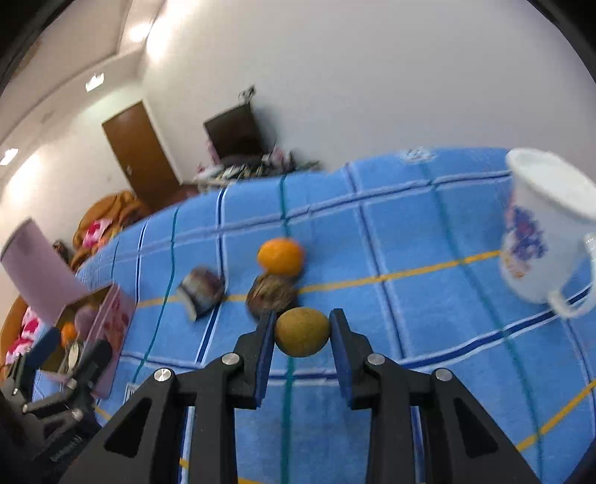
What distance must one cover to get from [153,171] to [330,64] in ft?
12.582

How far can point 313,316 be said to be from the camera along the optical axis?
112 millimetres

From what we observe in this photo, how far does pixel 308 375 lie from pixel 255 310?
0.217 feet

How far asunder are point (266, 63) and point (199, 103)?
1.196 m

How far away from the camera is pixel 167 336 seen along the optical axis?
19.7 centimetres

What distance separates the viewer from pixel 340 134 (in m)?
1.192

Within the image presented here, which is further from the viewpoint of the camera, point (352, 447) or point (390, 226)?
point (390, 226)

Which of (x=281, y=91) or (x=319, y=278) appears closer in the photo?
(x=319, y=278)

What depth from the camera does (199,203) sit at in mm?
274

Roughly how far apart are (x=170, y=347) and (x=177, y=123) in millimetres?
3435

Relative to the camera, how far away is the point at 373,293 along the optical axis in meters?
0.176

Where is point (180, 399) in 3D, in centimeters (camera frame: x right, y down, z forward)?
(-4.2, 5.0, 6.0)

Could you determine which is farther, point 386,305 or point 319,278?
point 319,278

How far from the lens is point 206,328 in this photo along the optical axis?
195 mm

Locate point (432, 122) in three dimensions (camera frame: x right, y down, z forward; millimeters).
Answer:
(605, -614, 788)

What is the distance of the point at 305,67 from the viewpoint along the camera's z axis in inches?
38.76

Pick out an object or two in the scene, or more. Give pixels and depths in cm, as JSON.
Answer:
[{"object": "yellow-brown fruit", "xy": [302, 332], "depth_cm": 10.6}, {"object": "orange", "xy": [281, 256], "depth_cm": 19.8}]

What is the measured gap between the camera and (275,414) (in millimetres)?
123
